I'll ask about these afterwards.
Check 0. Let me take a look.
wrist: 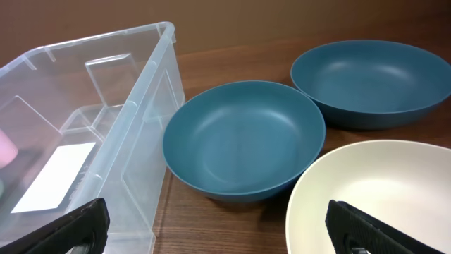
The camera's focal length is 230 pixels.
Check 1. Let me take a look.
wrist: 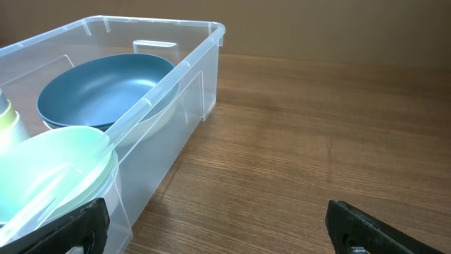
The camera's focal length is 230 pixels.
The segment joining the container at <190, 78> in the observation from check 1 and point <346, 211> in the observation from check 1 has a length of 22.8 centimetres.
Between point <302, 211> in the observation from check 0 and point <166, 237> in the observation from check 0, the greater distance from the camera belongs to point <166, 237> in the observation from check 0.
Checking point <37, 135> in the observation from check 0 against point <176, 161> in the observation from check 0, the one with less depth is point <176, 161> in the observation from check 0.
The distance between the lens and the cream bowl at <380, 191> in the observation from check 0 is 23.7 centimetres.
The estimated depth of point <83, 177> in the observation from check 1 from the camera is 14.4 centimetres.
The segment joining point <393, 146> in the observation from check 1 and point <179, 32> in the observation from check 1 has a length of 38.5 centimetres.
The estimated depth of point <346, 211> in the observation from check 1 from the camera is 8.2 centimetres.
